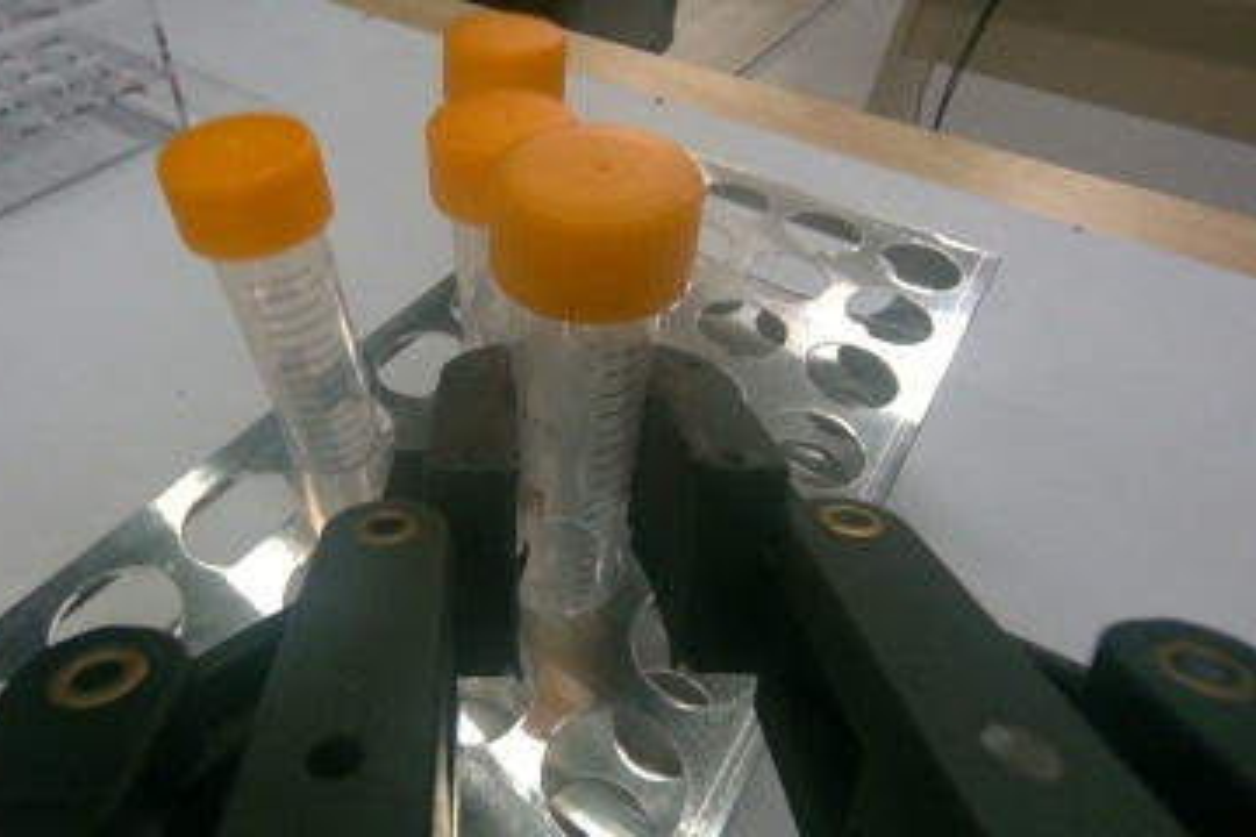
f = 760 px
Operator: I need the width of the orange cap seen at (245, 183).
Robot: ~20 mm
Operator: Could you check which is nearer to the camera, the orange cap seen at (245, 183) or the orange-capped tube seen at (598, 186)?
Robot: The orange-capped tube
